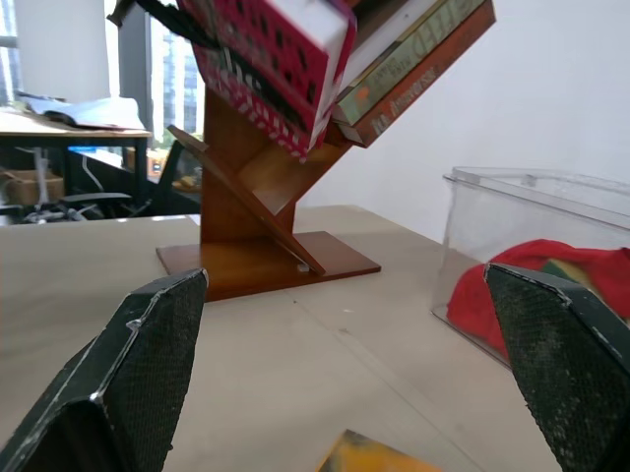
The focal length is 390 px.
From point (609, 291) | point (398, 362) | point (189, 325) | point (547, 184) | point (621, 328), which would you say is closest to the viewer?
point (621, 328)

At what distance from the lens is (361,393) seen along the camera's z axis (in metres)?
0.338

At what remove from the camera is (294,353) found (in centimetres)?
38.2

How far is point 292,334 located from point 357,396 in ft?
0.340

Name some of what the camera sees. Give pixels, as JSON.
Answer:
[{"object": "book", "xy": [282, 69]}]

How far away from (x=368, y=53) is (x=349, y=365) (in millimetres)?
336

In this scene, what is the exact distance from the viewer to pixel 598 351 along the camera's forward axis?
0.204 ft

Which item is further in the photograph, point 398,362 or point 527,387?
point 398,362

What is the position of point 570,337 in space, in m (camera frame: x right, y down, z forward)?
(0.047, 0.018, 0.068)

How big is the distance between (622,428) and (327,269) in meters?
0.495

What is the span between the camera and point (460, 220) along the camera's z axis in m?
0.438

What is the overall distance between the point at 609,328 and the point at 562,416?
19mm

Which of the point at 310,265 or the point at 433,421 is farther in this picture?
the point at 310,265

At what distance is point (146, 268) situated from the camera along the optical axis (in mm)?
525

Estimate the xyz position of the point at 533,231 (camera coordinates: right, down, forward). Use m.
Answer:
(0.210, -0.004, 0.363)

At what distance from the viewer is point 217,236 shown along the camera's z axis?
0.617 meters

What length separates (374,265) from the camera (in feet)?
1.914

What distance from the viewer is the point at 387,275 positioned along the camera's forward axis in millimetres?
575
